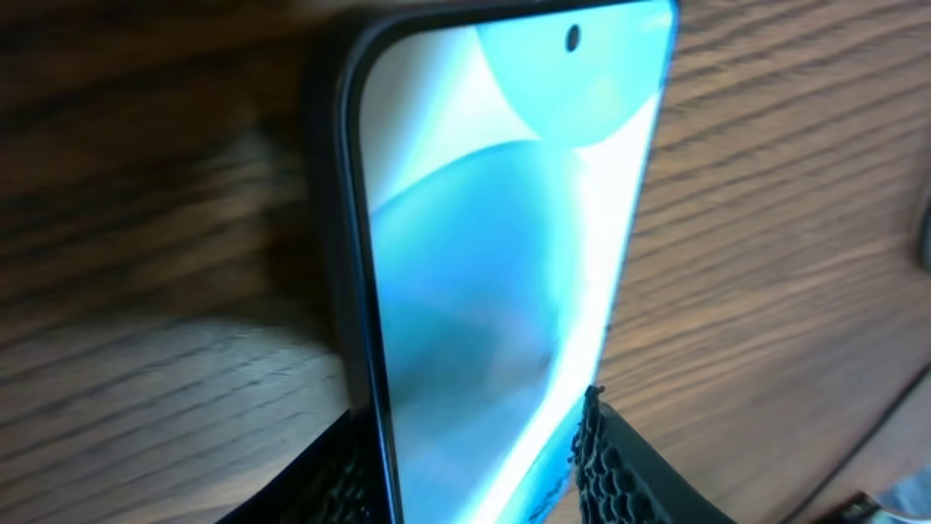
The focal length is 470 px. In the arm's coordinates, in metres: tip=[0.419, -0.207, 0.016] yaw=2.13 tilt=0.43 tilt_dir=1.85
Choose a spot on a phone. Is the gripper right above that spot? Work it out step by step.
Phone: pixel (480, 111)
Going straight down, the gripper lands at: (454, 414)
Error right in the image ~ 0.006 m
Error up in the image ~ 0.061 m
Image right, in the arm's axes = (cos(yaw), sin(yaw)) = (cos(2.13), sin(2.13)) = (-0.531, 0.848)
Image up, in the arm's axes = (-sin(yaw), cos(yaw)) = (-0.848, -0.531)
Move = error right * image right + error up * image up = 0.006 * (-0.531, 0.848) + 0.061 * (-0.848, -0.531) = (-0.055, -0.027) m
Target = tip + move = (0.419, -0.207) + (-0.055, -0.027) = (0.364, -0.234) m
Length of the move = sqrt((-0.055)**2 + (-0.027)**2) = 0.061 m
Lined up (within 0.02 m)? 0.061 >= 0.02, so no
